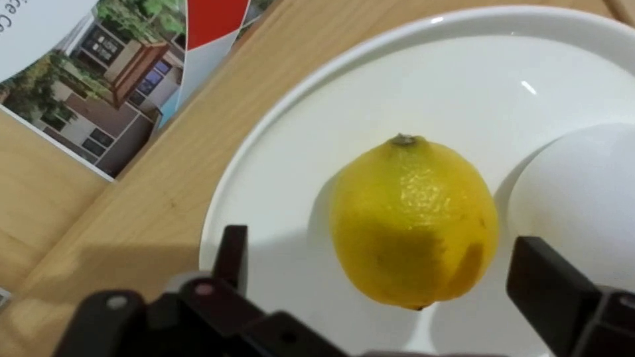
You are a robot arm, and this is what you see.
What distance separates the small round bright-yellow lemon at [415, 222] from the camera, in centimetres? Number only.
18.7

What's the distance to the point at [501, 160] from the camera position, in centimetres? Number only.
24.2

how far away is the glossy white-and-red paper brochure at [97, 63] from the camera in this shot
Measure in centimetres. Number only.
23.5

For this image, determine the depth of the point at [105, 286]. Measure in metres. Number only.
0.262

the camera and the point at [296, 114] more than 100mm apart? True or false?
true

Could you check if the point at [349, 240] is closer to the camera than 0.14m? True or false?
false

